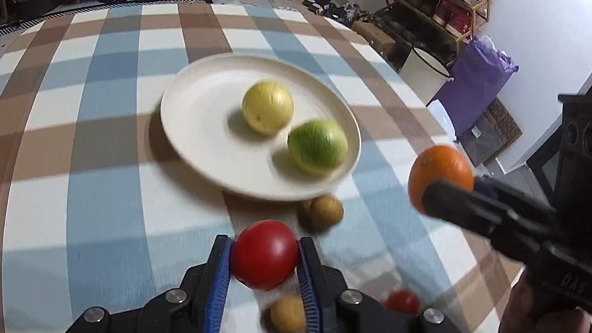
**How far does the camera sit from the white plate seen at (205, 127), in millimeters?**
254 millimeters

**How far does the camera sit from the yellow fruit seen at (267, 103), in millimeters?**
234 millimeters

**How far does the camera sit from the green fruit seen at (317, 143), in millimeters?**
220 millimeters

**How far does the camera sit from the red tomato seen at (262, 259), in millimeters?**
108 millimeters

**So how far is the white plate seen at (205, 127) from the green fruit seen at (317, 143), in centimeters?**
10.6 centimeters

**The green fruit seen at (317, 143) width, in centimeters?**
4.8 centimeters

